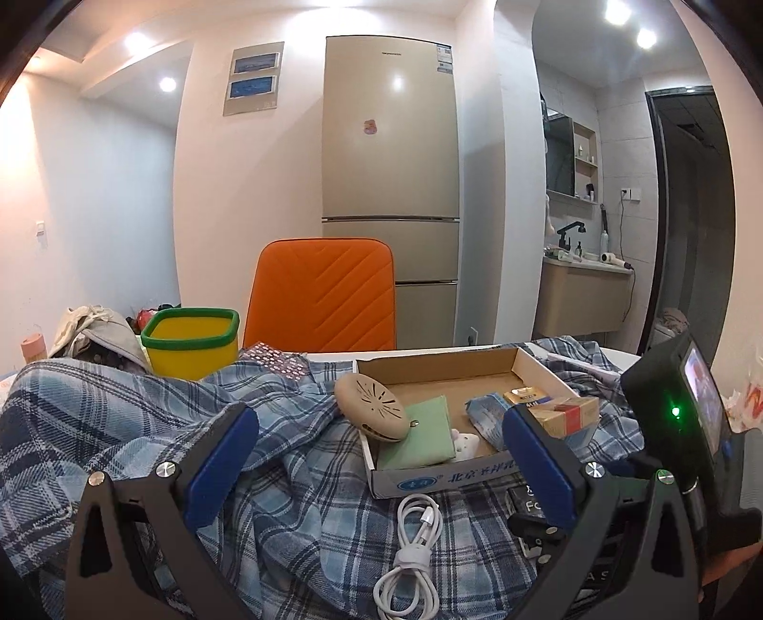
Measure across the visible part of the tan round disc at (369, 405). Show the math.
Physical size ≈ 7.9 cm
Edges: (335, 383), (408, 432)
Size in pixels = √((408 - 335)² + (432 - 383)²) = 88 px
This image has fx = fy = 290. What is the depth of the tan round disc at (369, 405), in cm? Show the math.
Distance = focal length · physical size / size in pixels = 290 · 7.9 / 88 = 26.0 cm
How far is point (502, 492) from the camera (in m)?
0.209
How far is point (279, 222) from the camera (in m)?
1.436
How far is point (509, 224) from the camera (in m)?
1.171
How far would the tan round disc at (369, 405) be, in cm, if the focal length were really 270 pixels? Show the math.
Distance = focal length · physical size / size in pixels = 270 · 7.9 / 88 = 24.2 cm
